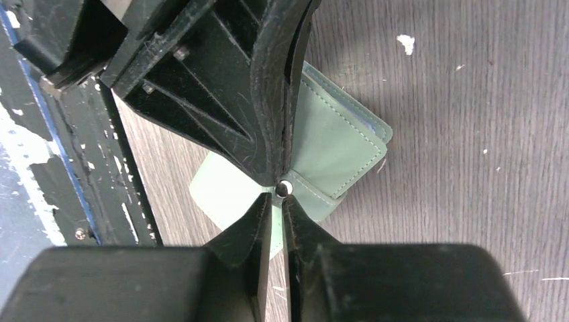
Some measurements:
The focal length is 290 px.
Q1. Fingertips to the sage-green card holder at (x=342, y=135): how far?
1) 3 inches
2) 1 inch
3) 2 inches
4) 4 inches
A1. 3

